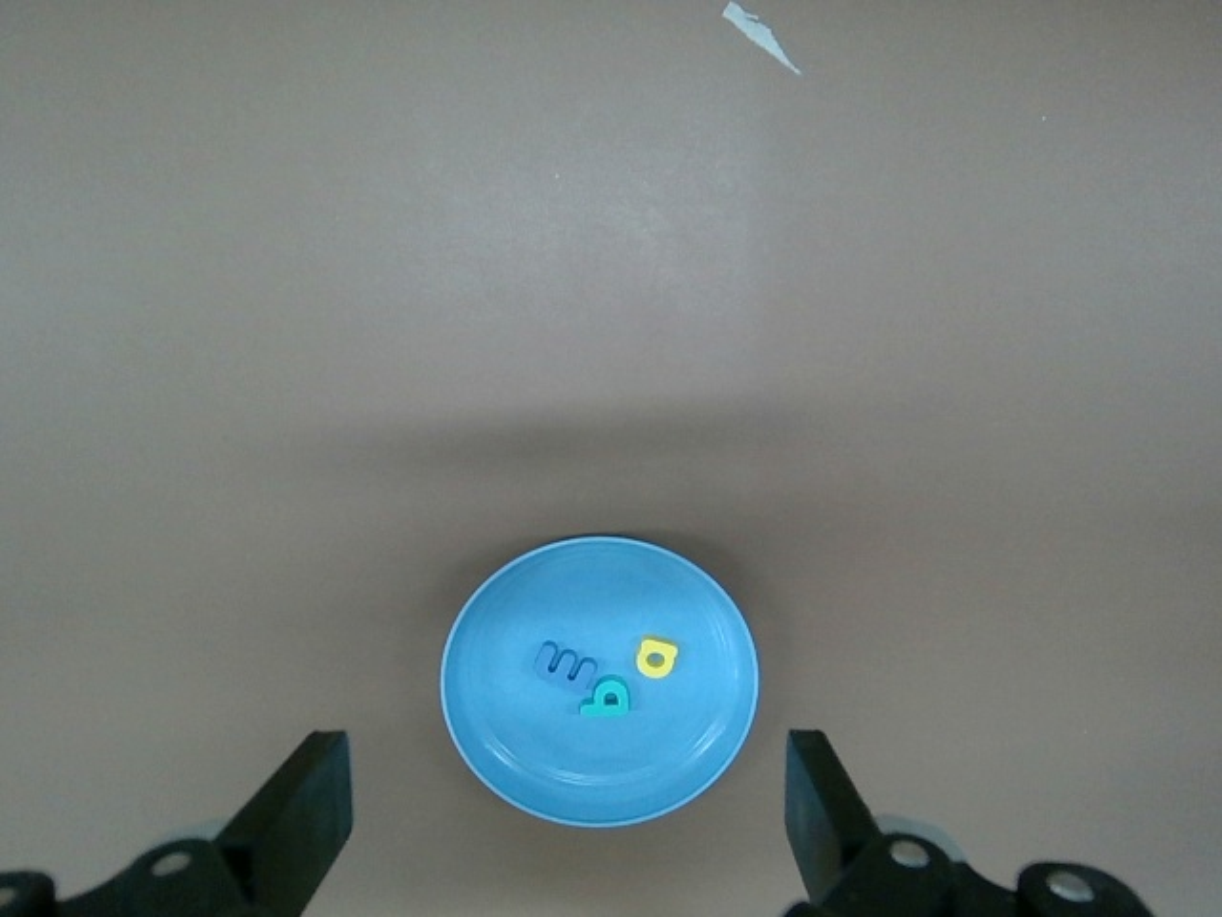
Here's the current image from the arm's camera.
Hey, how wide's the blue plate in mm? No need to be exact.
About 197 mm.

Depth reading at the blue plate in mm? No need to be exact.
About 479 mm.

